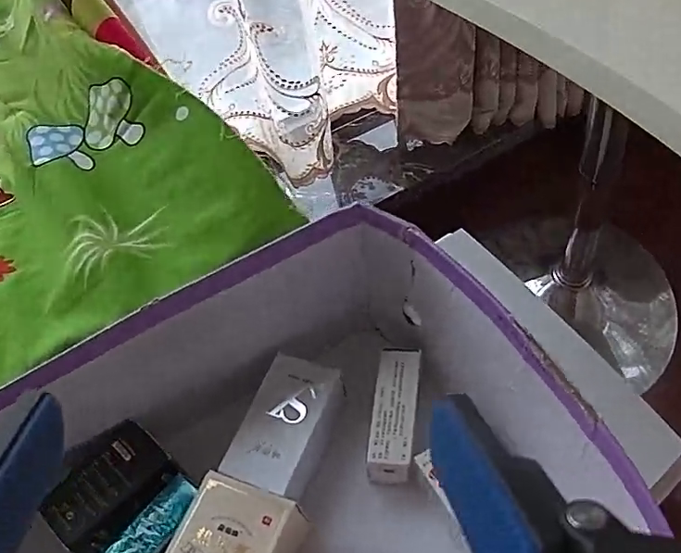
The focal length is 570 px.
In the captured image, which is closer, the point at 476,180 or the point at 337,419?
the point at 337,419

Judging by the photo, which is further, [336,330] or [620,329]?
[620,329]

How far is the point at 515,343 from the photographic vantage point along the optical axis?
0.24m

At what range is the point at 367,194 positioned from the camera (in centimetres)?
103.6

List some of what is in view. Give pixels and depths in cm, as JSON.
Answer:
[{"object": "purple box", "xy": [147, 316], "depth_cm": 27.1}]

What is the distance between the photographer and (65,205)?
12.50 inches

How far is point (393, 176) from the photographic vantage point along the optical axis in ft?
3.47

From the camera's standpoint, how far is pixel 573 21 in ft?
0.78

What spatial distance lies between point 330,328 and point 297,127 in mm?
619

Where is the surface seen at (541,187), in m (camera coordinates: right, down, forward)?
(0.407, -0.171, 1.087)

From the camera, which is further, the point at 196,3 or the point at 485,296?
the point at 196,3

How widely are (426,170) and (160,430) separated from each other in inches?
32.92

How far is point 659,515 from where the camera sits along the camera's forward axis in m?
0.18

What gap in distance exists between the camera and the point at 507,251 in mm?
1005

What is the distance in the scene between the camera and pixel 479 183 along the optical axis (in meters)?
1.11

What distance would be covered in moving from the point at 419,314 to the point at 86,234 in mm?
195

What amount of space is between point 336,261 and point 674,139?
0.19 metres

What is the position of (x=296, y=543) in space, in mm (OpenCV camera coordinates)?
(-19, 142, 280)
